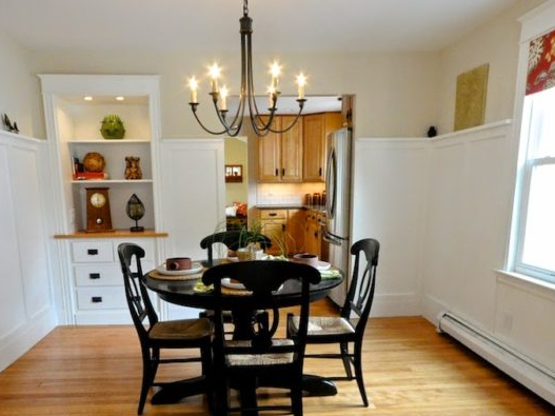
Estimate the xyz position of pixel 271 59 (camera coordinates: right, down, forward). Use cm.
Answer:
(-6, -139, 301)

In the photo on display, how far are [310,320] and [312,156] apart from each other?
3.65 metres

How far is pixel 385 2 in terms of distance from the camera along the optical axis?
216cm

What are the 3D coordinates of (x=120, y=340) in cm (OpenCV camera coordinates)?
(-136, 115, 280)

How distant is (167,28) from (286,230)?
391 centimetres

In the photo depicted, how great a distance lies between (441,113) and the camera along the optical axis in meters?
3.08

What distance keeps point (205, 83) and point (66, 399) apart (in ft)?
8.93

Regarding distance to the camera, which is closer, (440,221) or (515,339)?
(515,339)

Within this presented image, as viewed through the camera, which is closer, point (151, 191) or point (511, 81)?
point (511, 81)

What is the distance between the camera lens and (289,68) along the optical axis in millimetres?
3037

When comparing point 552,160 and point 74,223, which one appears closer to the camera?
point 552,160

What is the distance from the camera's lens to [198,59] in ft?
9.68

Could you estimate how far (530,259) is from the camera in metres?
2.22

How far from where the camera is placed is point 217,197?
3.13 metres

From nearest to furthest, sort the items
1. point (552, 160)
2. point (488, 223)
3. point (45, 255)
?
point (552, 160) → point (488, 223) → point (45, 255)

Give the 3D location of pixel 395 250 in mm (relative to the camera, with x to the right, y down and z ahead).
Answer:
(1172, 416, 3249)

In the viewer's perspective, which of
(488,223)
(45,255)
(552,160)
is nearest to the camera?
(552,160)

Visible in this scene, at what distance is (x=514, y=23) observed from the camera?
2244 millimetres

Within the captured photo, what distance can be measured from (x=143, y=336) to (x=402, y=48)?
3.15 meters

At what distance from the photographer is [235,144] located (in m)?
6.75

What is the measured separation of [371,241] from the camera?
83.6 inches

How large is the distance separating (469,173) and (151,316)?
2.60m

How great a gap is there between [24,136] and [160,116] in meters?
1.09
